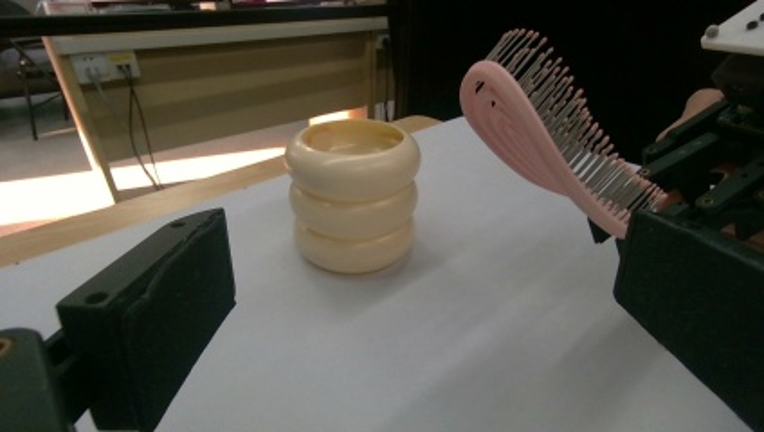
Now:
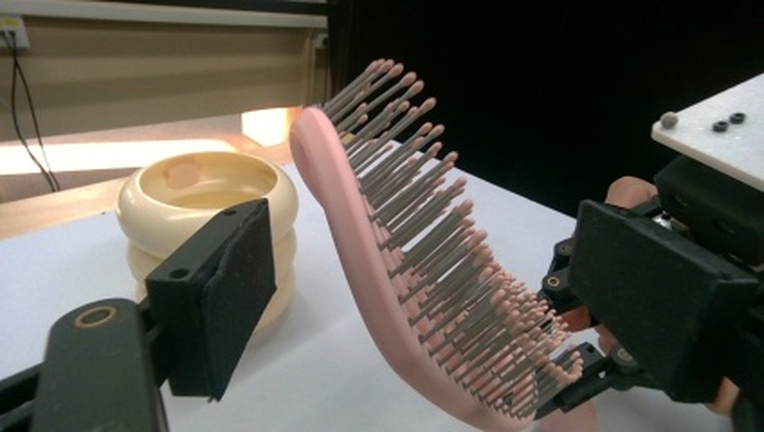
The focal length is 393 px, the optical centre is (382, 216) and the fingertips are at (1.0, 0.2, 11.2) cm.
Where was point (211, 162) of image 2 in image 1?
[342, 130]
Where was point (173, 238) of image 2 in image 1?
[332, 177]
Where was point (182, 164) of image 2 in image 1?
[321, 132]
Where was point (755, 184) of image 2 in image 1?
out of view
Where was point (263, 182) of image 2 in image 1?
[385, 143]
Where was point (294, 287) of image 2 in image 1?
[413, 234]
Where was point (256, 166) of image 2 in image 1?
[382, 131]
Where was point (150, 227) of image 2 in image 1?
[313, 171]
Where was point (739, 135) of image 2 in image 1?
out of view
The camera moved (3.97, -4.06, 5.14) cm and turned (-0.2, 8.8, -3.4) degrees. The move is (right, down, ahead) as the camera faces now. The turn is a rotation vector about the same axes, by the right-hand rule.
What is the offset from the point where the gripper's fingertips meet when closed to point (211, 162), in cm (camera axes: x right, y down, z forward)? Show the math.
In image 1: (342, 130)
Lens distortion: small
With the camera's turn undone = (342, 130) rotated by (0.2, -8.8, 3.4) degrees = (285, 122)
Disparity in x = 285 - 211 = 74 px
Pixels from centre = 285 - 382 = -97 px
Depth = (focal length * move right - pixels from centre * move ahead) / disparity = (393 * 3.97 - (-97) * 5.14) / 74 = (1560.21 - (-498.58)) / 74 = 2058.79 / 74 = 27.8 cm
Right of the camera = (x - centre x) * depth / focal length = (211 - 382) * 27.8 / 393 = -12.1 cm
Down from the camera = (y - centre y) * depth / focal length = (162 - 216) * 27.8 / 393 = -3.8 cm
From the fingertips = (right, down, depth) - fingertips = (-12.1, -3.8, 27.8) - (1.0, 0.2, 11.2) = (-13.1, -4.0, 16.6) cm
Would the fingertips close on that exact spot? no
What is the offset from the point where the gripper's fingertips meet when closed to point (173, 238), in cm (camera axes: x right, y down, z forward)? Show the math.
In image 1: (332, 177)
Lens distortion: small
With the camera's turn undone = (332, 177) rotated by (0.2, -8.8, 3.4) degrees = (272, 170)
Disparity in x = 272 - 173 = 99 px
Pixels from centre = 272 - 382 = -110 px
Depth = (focal length * move right - pixels from centre * move ahead) / disparity = (393 * 3.97 - (-110) * 5.14) / 99 = (1560.21 - (-565.4)) / 99 = 2125.61 / 99 = 21.5 cm
Right of the camera = (x - centre x) * depth / focal length = (173 - 382) * 21.5 / 393 = -11.4 cm
Down from the camera = (y - centre y) * depth / focal length = (238 - 216) * 21.5 / 393 = 1.2 cm
From the fingertips = (right, down, depth) - fingertips = (-11.4, 1.2, 21.5) - (1.0, 0.2, 11.2) = (-12.4, 1.0, 10.3) cm
Would the fingertips close on that exact spot? no
